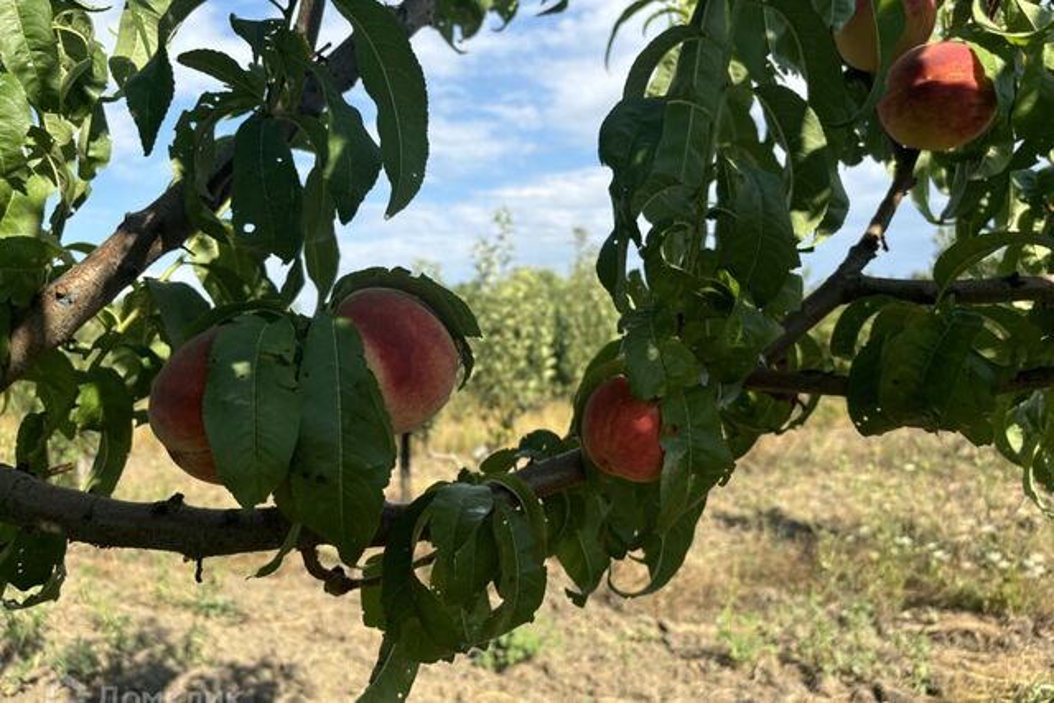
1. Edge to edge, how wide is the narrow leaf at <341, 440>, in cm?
approx. 4.2 centimetres
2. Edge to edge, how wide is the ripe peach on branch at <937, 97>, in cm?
approx. 7.0 centimetres
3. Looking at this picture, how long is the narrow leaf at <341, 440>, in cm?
approx. 11.1 centimetres
